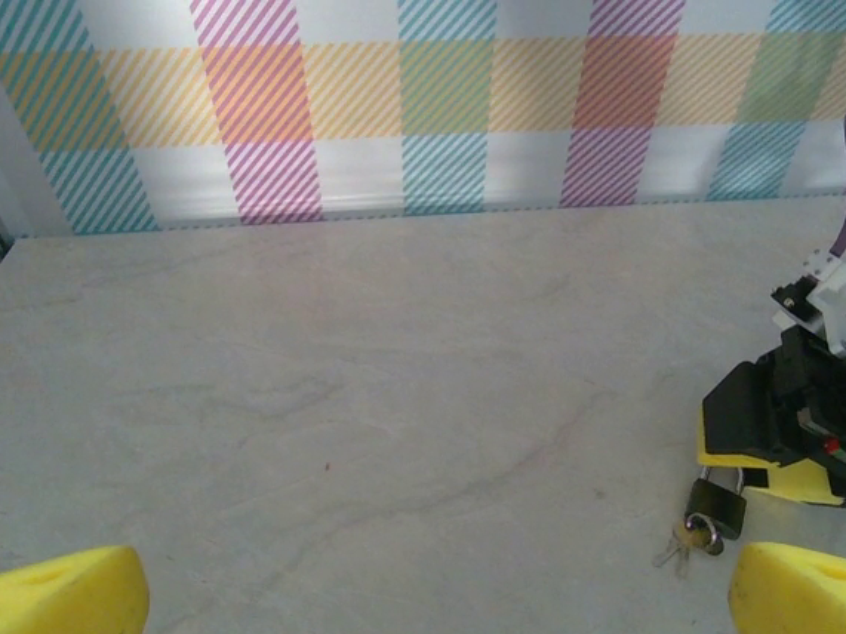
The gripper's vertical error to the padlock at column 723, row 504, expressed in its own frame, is 0.16 meters down.
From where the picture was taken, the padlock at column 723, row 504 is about 0.35 meters away.
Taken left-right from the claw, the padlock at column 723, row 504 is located 0.18 meters to the right.
